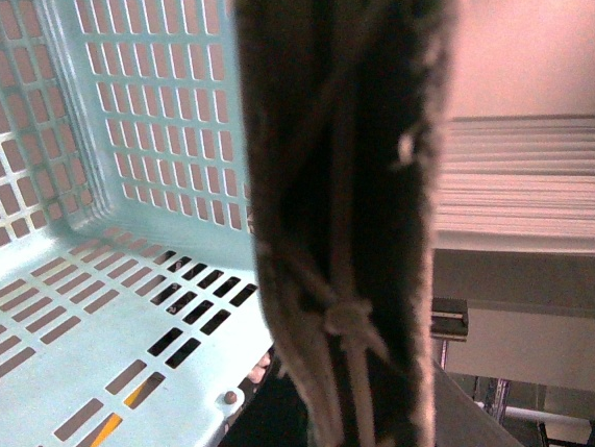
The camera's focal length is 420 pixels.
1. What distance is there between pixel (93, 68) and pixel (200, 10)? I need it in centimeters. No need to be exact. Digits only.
10
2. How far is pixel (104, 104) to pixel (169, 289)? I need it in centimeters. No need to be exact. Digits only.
15
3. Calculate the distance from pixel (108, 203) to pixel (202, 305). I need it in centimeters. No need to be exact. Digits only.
14
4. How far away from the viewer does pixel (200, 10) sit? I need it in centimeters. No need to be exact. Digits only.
24
